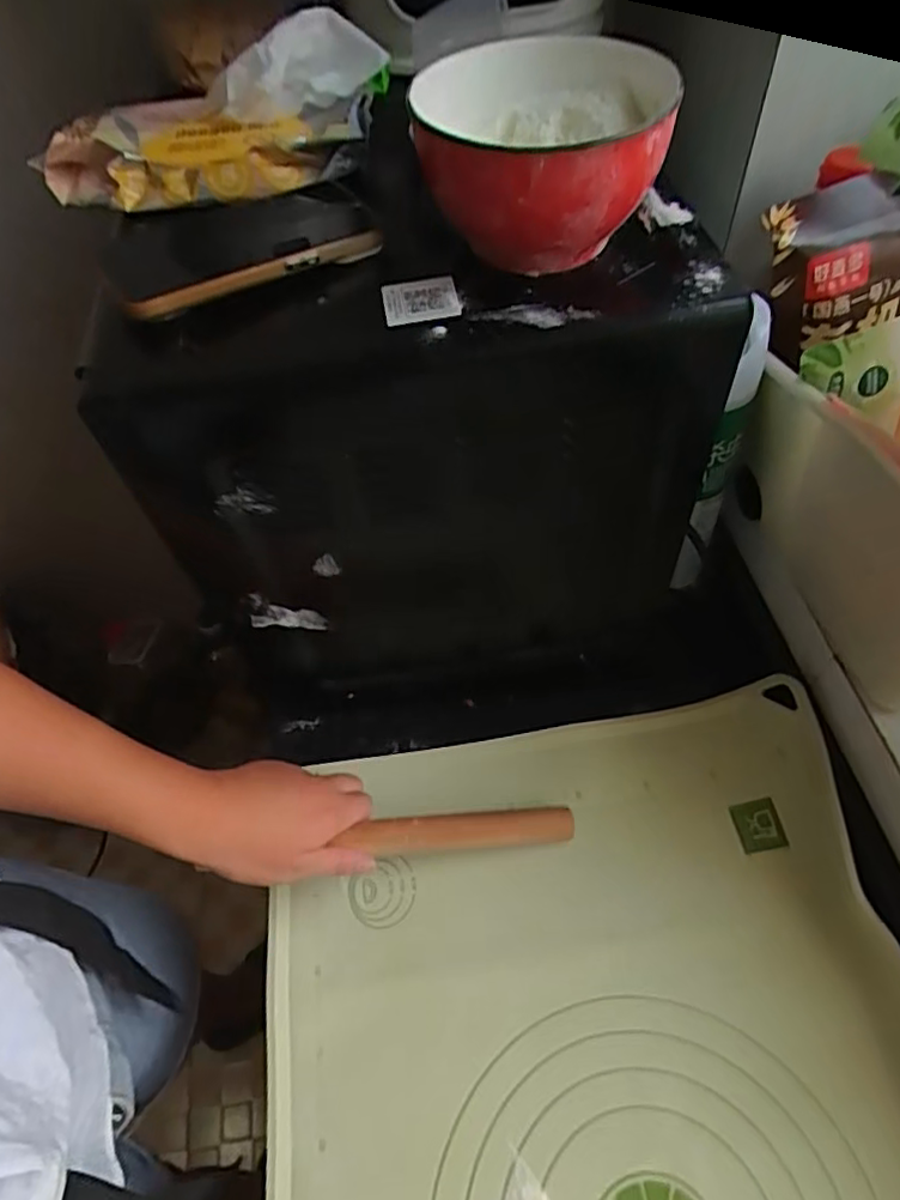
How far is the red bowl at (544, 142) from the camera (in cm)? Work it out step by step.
Endpoints: (406, 100), (683, 100)
Real size ≈ 13.9 cm
Size in the image = 683 - 406 = 277 px
Focal length ≈ 690 px
Distance from the camera = focal length · real size / size in the image = 690 · 13.9 / 277 = 34.6 cm
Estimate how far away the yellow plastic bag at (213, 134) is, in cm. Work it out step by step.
Endpoints: (63, 205), (384, 50)
Real size ≈ 21.9 cm
Size in the image = √((384 - 63)² + (205 - 50)²) = 356 px
Distance from the camera = focal length · real size / size in the image = 690 · 21.9 / 356 = 42.4 cm
